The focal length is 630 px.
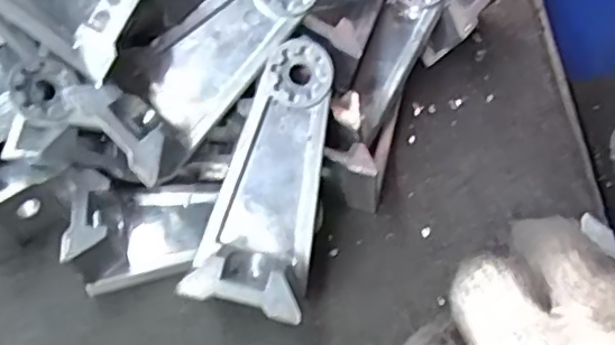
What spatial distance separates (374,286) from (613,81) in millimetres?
285

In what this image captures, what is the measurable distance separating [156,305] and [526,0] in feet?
0.77

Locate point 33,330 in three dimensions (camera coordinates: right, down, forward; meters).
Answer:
(-0.105, 0.061, 0.242)

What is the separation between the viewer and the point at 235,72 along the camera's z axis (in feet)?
0.77

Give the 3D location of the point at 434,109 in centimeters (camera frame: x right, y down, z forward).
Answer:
(5.8, -2.9, 29.0)

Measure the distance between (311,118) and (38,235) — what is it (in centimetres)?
12.7

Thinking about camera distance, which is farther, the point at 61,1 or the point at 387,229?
the point at 387,229

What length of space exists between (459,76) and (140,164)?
16.2cm

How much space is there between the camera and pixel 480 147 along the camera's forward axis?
28.0cm

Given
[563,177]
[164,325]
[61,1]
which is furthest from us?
[563,177]

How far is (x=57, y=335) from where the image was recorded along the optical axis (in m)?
0.24

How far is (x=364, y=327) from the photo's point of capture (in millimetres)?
238

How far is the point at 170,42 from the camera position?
0.23 metres

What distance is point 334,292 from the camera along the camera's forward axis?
24.6 cm

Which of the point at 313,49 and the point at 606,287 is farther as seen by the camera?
the point at 313,49

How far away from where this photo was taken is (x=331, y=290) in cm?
24.6

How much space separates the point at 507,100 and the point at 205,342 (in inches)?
6.76

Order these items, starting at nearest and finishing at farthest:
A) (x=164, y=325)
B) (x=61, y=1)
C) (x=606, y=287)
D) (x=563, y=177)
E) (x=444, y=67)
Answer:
(x=606, y=287) → (x=61, y=1) → (x=164, y=325) → (x=563, y=177) → (x=444, y=67)

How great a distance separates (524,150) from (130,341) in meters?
0.18

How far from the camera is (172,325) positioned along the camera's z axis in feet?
0.79

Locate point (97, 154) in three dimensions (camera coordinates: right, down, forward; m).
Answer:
(-0.080, -0.007, 0.240)

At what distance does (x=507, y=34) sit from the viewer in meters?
0.32

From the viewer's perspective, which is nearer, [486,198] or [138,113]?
[138,113]
